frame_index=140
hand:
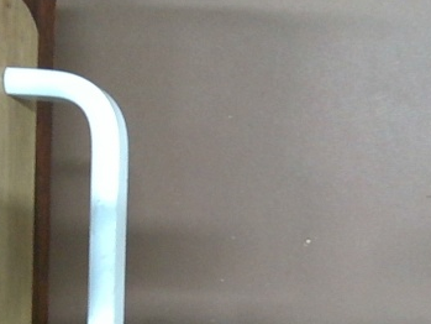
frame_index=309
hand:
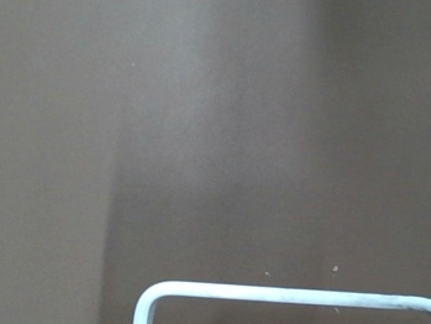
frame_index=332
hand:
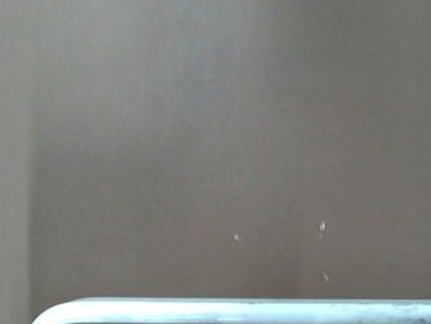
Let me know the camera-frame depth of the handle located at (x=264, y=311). 17.9 cm
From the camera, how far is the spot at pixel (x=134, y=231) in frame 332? 31.4 cm
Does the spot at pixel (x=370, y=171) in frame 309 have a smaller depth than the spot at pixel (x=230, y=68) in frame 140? no
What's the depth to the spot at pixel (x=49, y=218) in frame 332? 32.0 cm
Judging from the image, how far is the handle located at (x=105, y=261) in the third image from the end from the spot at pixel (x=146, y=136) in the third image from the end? 16.0 cm
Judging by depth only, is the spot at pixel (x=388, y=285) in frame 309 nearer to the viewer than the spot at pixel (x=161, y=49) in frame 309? yes
